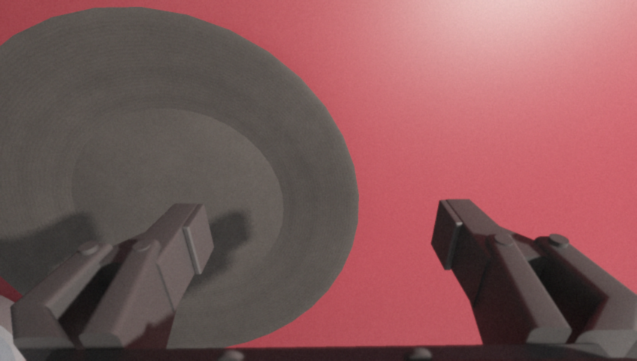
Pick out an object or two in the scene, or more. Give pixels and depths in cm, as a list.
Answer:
- plate (163, 141): 18.2 cm

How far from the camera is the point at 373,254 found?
9.44 inches

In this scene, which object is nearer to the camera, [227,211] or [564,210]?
[227,211]

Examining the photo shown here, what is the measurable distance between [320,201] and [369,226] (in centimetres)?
5.2

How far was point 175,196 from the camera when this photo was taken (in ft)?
0.649

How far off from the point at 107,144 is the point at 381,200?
0.184 meters

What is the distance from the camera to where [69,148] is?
0.579ft

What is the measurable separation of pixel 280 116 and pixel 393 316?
210mm

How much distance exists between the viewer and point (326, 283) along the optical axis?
0.724ft

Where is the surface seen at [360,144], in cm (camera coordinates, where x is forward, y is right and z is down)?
(20.0, 2.8, -2.4)

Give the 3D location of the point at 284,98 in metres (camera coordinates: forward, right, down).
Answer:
(0.167, -0.019, -0.046)

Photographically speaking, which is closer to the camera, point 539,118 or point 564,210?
point 539,118

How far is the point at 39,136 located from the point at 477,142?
0.275m

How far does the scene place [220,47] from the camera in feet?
0.499

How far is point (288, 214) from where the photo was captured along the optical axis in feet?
0.691

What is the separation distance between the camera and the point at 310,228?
0.210 m

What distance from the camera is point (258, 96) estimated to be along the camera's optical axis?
16.8cm

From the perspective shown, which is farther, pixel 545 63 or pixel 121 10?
pixel 545 63
